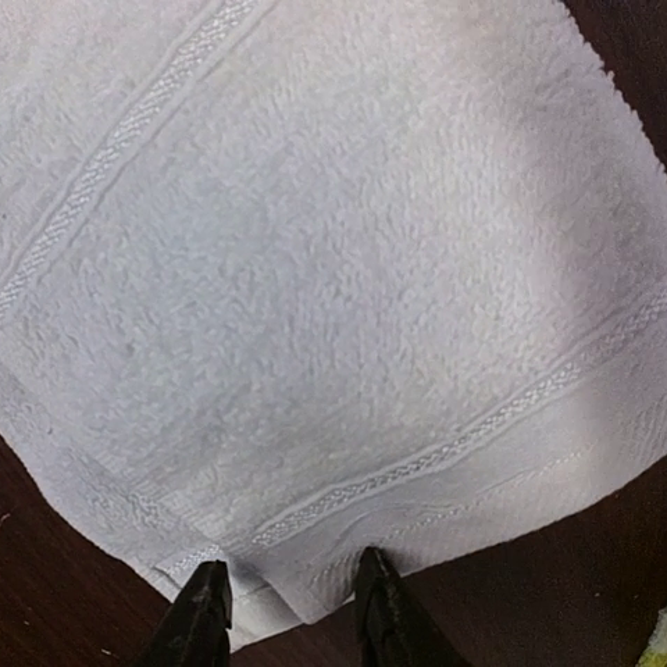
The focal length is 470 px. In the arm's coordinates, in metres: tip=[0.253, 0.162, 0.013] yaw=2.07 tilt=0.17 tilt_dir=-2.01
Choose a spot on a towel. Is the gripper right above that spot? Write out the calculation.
Towel: at (299, 284)
Going straight down, the gripper lands at: (296, 564)
Offset right in the picture ≈ 0.002 m
Offset up in the picture ≈ 0.064 m
Picture right, in the arm's axes = (cos(yaw), sin(yaw)) = (cos(2.07), sin(2.07)) = (-0.479, 0.878)
Picture up, in the arm's axes = (-sin(yaw), cos(yaw)) = (-0.878, -0.479)
Move = offset right * picture right + offset up * picture up = 0.002 * (-0.479, 0.878) + 0.064 * (-0.878, -0.479) = (-0.057, -0.029) m
Target = tip + move = (0.253, 0.162) + (-0.057, -0.029) = (0.196, 0.133) m
Length of the move = sqrt((-0.057)^2 + (-0.029)^2) = 0.064 m
Lined up (within 0.02 m)? 0.064 >= 0.02, so no
